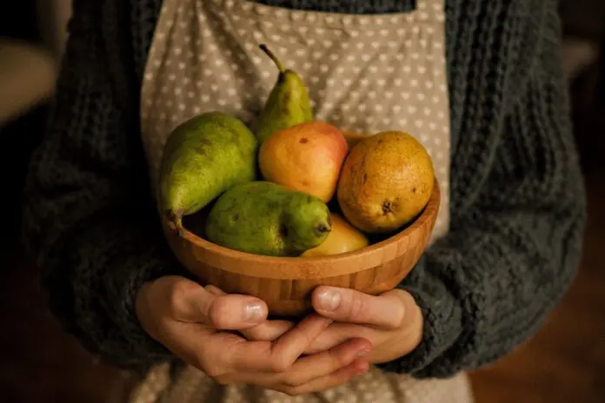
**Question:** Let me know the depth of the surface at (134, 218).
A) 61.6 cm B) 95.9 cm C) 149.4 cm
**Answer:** B) 95.9 cm

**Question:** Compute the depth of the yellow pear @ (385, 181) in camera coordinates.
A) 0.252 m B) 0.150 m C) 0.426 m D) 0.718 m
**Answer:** D) 0.718 m

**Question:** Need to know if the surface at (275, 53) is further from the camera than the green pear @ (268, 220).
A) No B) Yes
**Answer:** B) Yes

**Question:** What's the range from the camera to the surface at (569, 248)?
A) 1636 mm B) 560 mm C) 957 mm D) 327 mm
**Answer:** C) 957 mm

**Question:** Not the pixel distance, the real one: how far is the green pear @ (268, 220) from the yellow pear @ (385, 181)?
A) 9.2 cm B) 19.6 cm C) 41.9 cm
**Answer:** A) 9.2 cm

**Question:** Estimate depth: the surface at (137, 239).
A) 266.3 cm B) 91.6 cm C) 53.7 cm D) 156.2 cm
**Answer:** B) 91.6 cm

